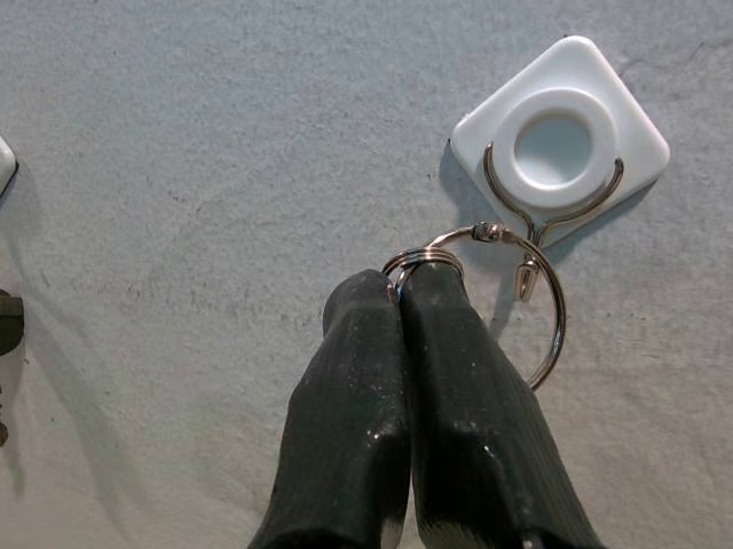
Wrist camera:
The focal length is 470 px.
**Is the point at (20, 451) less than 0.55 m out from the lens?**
Yes.

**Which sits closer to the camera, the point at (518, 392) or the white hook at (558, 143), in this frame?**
The point at (518, 392).

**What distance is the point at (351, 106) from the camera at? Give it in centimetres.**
13.0 cm.

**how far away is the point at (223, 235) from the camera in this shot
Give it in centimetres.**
16.1 cm.

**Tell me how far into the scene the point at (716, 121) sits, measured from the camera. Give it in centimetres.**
9.9 cm.

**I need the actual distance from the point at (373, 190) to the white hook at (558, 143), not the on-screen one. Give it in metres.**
0.049 m.

